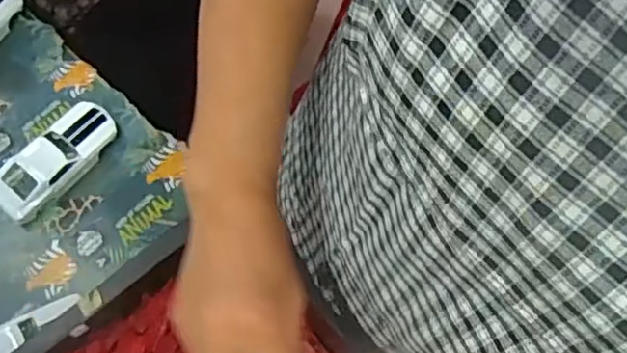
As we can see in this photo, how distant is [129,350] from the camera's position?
0.542m

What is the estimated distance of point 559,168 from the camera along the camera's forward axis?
183mm

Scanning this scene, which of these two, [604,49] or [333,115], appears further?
[333,115]

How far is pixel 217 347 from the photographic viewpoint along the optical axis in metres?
0.346

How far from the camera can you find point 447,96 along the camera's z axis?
195 millimetres

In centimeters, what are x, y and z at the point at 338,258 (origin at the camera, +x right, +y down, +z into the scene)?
(1.4, 4.8, 39.8)

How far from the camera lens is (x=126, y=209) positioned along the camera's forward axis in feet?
2.068

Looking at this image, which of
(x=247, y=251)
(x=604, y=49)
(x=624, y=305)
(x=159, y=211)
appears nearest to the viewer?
(x=604, y=49)

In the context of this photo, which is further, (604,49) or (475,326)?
(475,326)

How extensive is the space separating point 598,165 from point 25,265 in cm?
54.4

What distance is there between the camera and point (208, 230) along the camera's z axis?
14.51 inches

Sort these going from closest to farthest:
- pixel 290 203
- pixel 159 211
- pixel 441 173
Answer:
1. pixel 441 173
2. pixel 290 203
3. pixel 159 211

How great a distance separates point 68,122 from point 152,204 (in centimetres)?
11.3

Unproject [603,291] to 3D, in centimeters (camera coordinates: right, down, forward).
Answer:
(8.1, 3.2, 19.3)

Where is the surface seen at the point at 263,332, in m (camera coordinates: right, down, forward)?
(-0.026, 0.081, 0.351)

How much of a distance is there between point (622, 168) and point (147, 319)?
0.452 metres

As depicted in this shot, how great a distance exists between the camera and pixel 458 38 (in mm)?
187

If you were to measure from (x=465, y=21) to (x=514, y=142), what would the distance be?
3.5 cm

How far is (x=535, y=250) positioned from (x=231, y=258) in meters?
0.191

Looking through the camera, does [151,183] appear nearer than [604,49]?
No

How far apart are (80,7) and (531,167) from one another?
32.65 inches

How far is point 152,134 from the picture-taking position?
2.149 ft

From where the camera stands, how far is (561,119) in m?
0.178
